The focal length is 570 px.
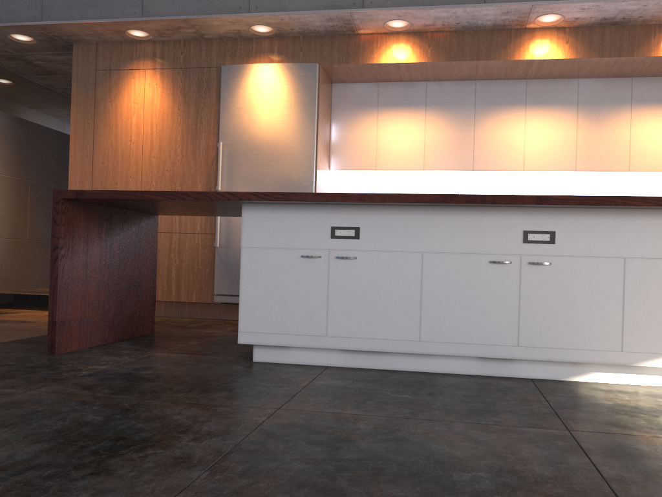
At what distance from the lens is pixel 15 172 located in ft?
21.5

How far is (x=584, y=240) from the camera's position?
297 centimetres

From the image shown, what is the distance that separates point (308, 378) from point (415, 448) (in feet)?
3.74

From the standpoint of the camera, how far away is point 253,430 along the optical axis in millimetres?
1988

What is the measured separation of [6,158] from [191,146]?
2458 mm

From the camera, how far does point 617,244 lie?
2.95 m

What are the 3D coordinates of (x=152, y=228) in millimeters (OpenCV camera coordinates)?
(-1547, -251, 4373)

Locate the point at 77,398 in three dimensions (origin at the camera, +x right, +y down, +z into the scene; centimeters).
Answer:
(-113, 56, 233)

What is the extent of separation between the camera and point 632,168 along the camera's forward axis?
17.9 feet

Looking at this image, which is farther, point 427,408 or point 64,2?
point 64,2

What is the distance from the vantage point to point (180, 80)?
18.4 ft

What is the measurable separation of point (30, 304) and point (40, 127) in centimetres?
235

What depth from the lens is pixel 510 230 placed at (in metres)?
3.03

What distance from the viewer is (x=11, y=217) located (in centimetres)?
650

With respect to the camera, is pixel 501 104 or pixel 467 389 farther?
pixel 501 104

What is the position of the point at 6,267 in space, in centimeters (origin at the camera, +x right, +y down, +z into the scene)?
(-393, 7, 646)

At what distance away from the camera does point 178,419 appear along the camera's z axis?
2.08 meters

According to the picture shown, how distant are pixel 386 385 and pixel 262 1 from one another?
3710 mm

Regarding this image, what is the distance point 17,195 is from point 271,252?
483 centimetres

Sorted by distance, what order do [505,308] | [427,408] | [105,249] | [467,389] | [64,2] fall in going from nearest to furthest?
1. [427,408]
2. [467,389]
3. [505,308]
4. [105,249]
5. [64,2]

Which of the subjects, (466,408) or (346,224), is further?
(346,224)

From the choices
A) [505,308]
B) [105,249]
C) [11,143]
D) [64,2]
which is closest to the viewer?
[505,308]

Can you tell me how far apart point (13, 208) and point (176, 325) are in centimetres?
304
